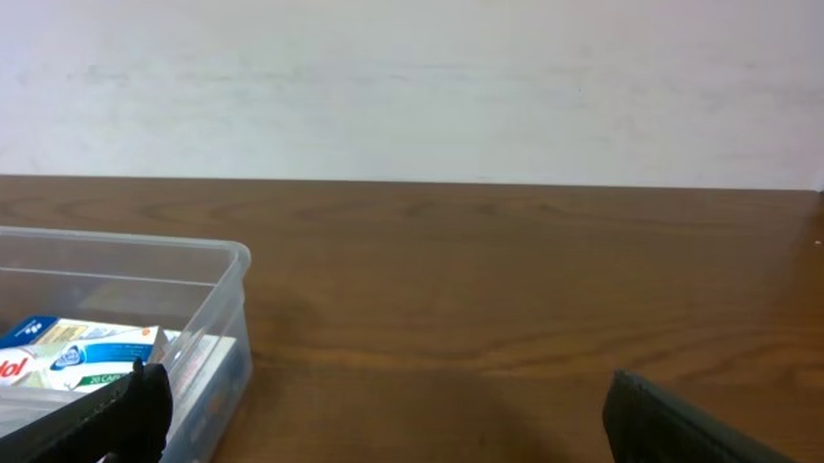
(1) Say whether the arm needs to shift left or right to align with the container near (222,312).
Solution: Going by the photo, left.
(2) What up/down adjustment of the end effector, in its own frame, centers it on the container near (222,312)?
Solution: It's 7.6cm down in the gripper's frame.
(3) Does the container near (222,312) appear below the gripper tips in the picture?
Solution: No.
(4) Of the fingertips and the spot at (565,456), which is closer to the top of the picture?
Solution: The fingertips are nearer the top of the picture than the spot at (565,456).
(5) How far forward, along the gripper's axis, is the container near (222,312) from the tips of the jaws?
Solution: Approx. 14.8cm.
